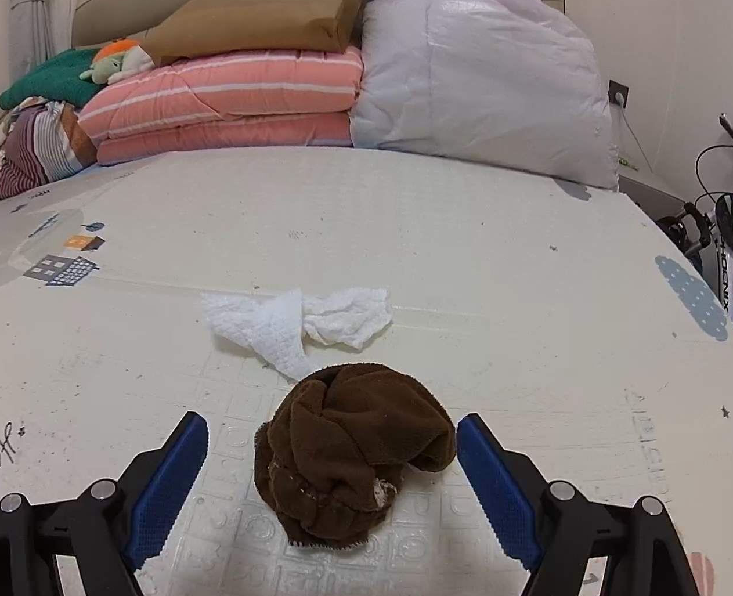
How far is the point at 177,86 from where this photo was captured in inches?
19.47

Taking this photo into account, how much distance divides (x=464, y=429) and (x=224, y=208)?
364mm

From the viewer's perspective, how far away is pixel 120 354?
0.688 ft

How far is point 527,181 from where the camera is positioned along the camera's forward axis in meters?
0.513

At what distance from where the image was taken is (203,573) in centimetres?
11.7

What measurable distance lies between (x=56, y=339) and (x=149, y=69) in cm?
66.8

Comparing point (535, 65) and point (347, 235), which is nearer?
point (347, 235)

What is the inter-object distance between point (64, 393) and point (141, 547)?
20.4 cm

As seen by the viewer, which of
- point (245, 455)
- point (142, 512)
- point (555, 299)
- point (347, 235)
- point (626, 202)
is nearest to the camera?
point (142, 512)

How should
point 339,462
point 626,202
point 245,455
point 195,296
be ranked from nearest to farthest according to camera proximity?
point 339,462
point 245,455
point 195,296
point 626,202

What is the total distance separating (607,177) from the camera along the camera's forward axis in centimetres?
52.9

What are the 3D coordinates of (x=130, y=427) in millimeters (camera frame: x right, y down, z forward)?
(-141, 76, 170)

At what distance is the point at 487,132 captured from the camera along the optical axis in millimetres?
502

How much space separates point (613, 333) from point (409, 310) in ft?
0.614

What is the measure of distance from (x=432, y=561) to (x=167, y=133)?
757 mm

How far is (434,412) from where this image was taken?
13.8 cm

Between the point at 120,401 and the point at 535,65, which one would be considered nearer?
the point at 120,401

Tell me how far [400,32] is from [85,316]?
1.908ft

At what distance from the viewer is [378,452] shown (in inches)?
4.76

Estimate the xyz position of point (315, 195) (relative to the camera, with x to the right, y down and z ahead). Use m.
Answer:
(-0.059, -0.122, 0.412)

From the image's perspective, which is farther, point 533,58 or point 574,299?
point 533,58

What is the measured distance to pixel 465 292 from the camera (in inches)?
11.25

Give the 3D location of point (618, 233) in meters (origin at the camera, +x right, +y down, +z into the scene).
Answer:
(0.359, -0.097, 0.409)
